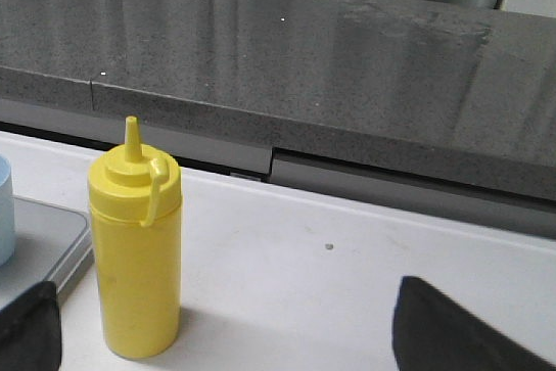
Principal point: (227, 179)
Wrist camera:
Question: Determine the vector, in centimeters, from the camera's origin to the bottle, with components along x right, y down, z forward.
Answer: (-5.8, 0.1, 31.1)

